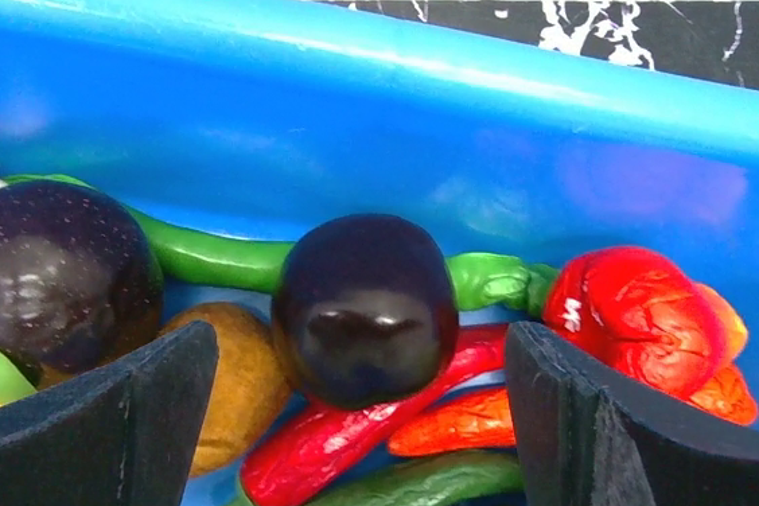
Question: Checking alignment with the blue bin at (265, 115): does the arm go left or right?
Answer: left

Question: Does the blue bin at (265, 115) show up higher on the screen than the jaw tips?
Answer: yes

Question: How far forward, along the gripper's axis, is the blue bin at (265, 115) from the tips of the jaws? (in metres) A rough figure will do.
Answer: 0.04

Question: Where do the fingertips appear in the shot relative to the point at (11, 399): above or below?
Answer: above

